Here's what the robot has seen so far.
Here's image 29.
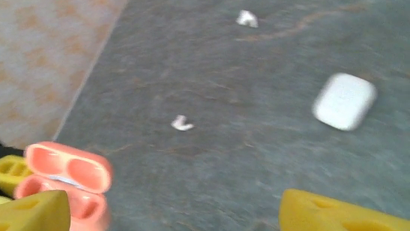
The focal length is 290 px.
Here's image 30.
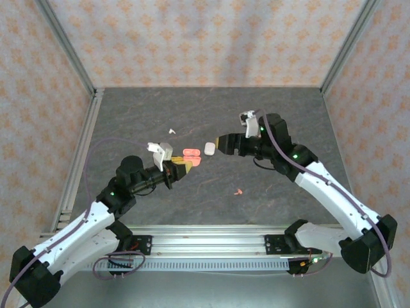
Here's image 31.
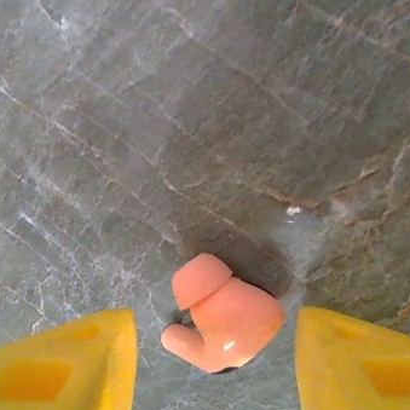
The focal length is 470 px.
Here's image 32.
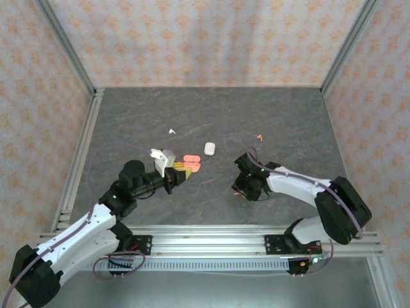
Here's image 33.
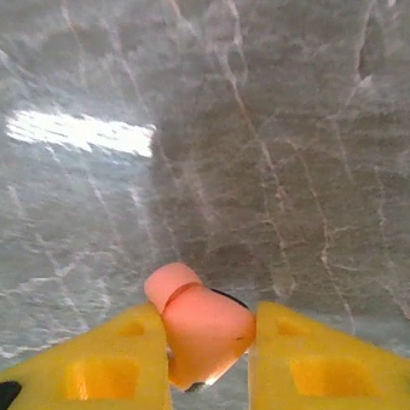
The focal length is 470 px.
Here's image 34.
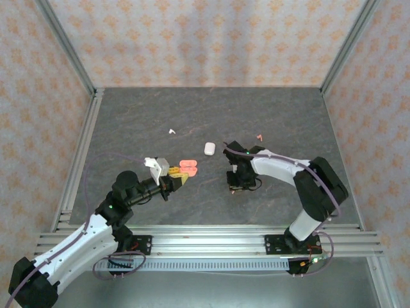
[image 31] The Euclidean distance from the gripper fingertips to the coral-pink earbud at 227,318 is 4 millimetres.
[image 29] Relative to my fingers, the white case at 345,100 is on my right.
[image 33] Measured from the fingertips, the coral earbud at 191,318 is 9 millimetres away.
